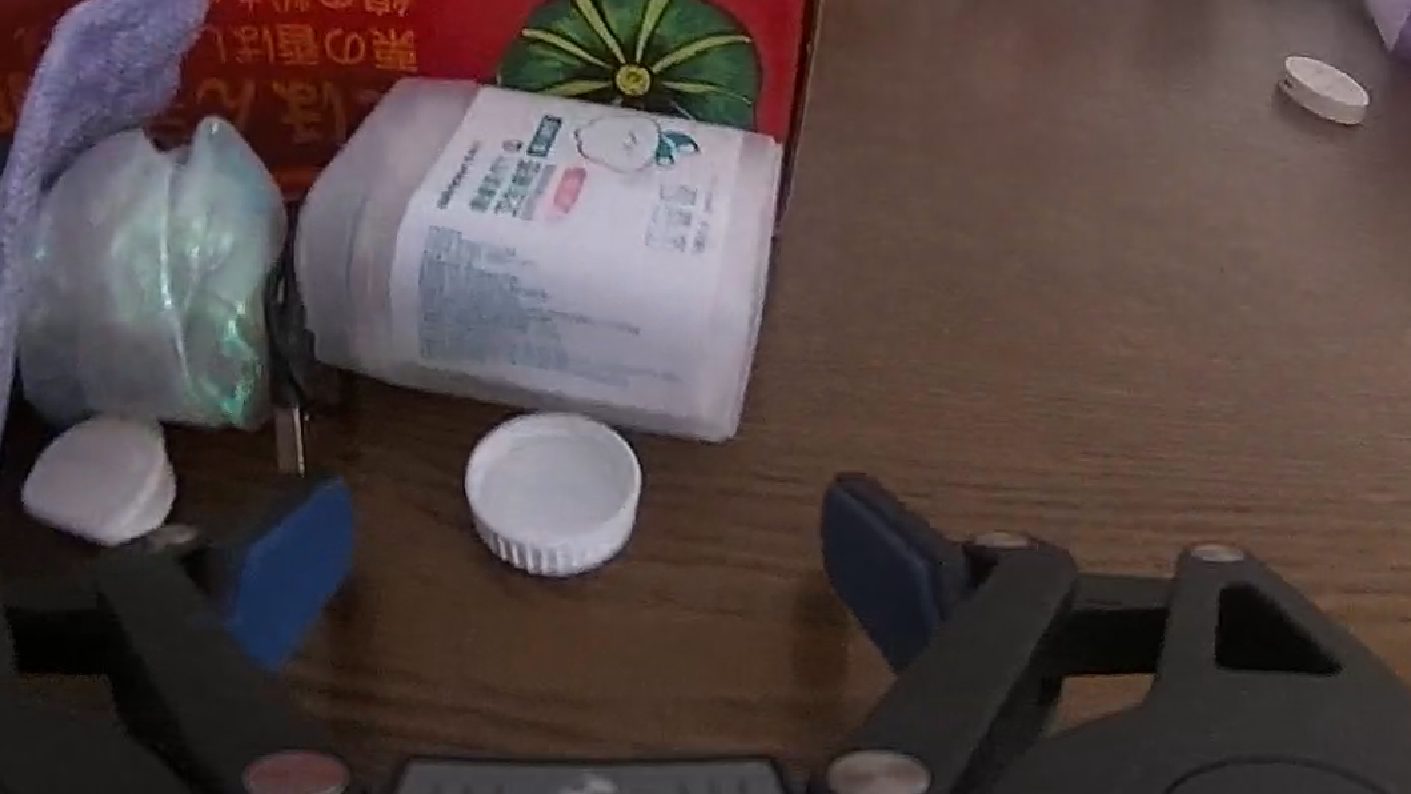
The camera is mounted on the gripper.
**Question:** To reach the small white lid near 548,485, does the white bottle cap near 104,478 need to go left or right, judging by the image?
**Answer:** right

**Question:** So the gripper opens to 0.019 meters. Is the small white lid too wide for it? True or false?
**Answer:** true

